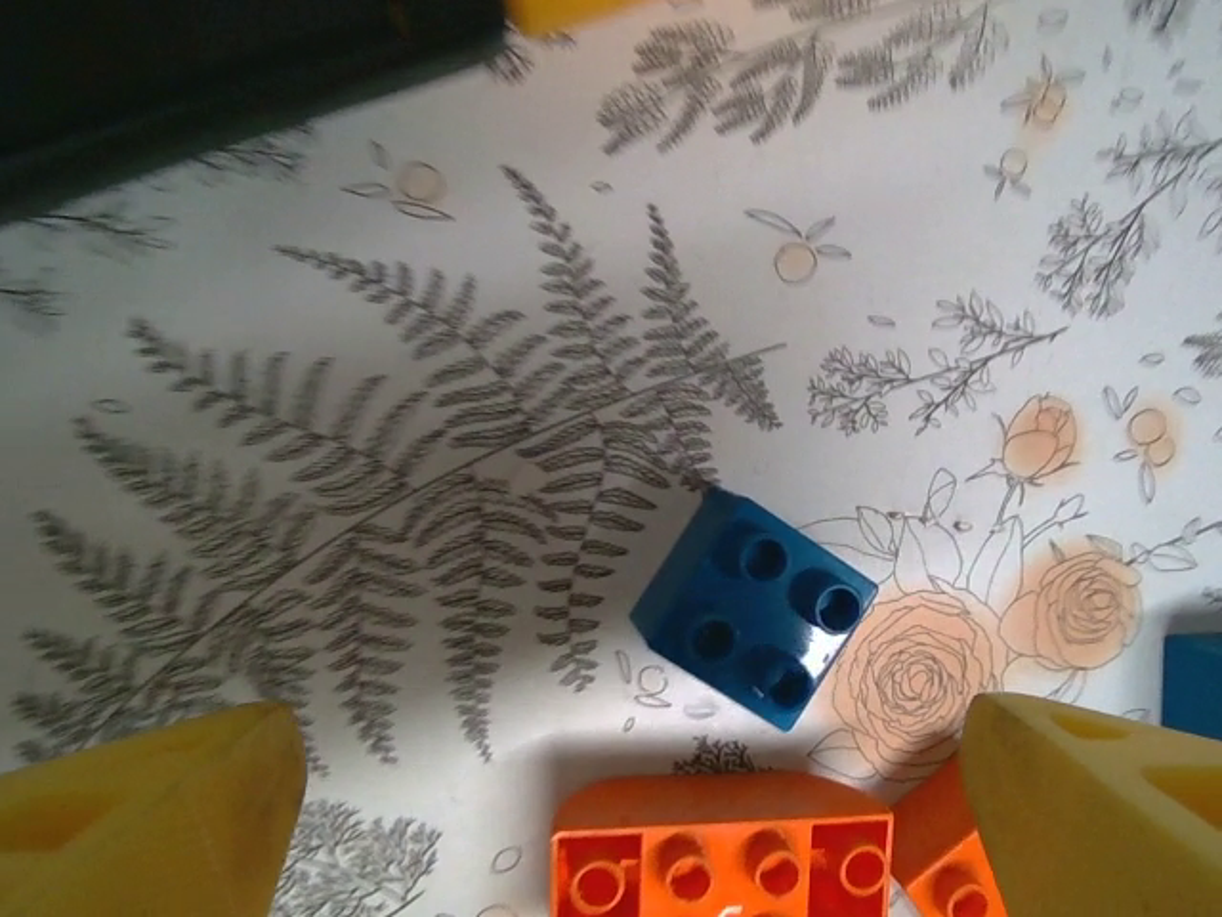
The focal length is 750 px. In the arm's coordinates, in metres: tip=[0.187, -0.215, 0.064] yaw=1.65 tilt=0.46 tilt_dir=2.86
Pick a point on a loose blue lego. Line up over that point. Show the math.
Loose blue lego: at (755, 604)
Where the gripper would land: (584, 630)
Gap right in the picture ≈ 0.028 m
Gap up in the picture ≈ 0.008 m
Picture right, in the arm's axes = (cos(yaw), sin(yaw)) = (cos(1.65), sin(1.65)) = (-0.079, 0.997)
Picture up, in the arm's axes = (-sin(yaw), cos(yaw)) = (-0.997, -0.079)
Move = gap right × picture right + gap up × picture up = 0.028 × (-0.079, 0.997) + 0.008 × (-0.997, -0.079) = (-0.010, 0.027) m
Goal = tip + move = (0.187, -0.215) + (-0.010, 0.027) = (0.177, -0.188) m
Length of the move = √((-0.010)² + 0.027²) = 0.029 m
Lined up before moving (within 0.02 m)? 0.029 ≥ 0.02, so no
